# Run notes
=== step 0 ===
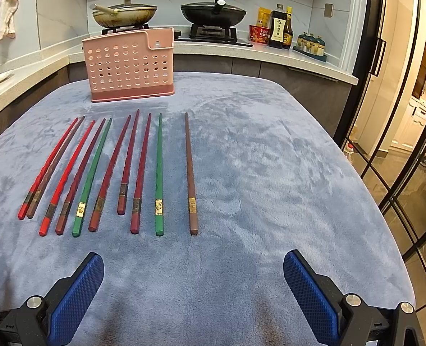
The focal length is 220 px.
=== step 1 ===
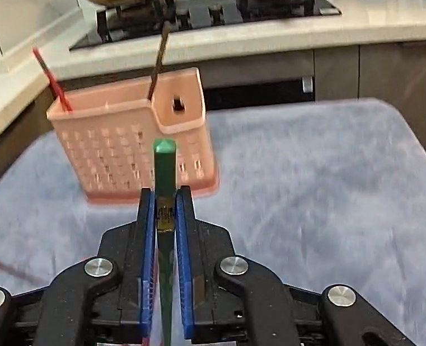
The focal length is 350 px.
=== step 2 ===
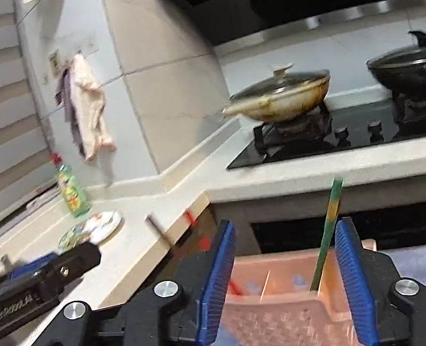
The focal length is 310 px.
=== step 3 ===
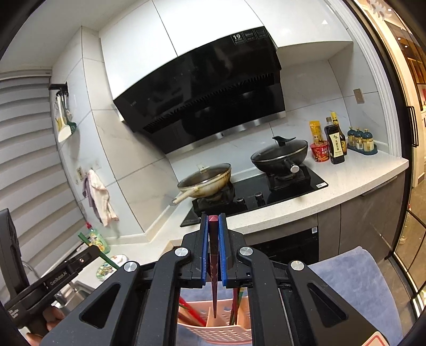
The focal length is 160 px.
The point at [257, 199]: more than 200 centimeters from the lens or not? no
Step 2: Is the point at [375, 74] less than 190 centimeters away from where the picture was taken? yes
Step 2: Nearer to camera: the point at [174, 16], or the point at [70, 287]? point at [70, 287]
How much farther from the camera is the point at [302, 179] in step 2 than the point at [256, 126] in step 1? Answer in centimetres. 15.0
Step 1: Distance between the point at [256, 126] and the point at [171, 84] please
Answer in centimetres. 18.8
